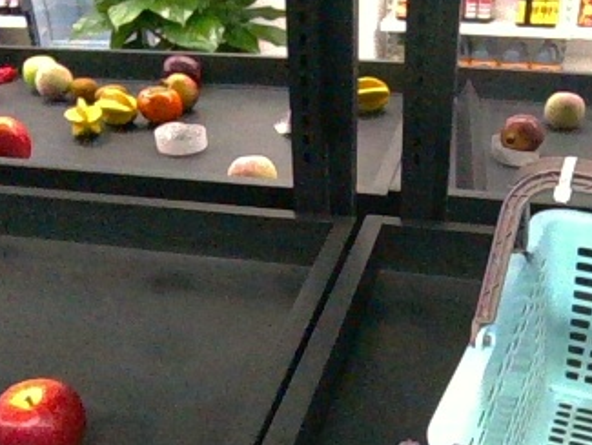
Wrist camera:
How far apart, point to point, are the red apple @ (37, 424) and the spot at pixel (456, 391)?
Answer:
Around 0.380 meters.
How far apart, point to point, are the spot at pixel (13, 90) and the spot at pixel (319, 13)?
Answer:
Straight line: 1.166 meters.
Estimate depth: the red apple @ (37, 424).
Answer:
It's roughly 0.628 meters from the lens.
